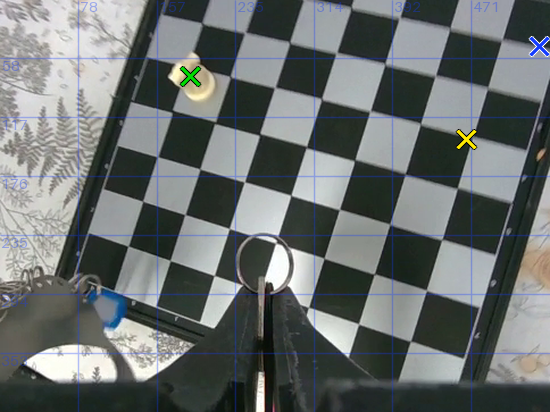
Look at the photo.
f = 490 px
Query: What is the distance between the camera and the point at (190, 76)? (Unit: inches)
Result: 13.6
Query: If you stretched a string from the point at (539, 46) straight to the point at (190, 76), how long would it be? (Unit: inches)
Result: 9.3
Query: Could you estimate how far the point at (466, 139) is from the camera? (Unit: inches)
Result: 13.2
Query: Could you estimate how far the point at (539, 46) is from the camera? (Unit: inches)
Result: 13.3
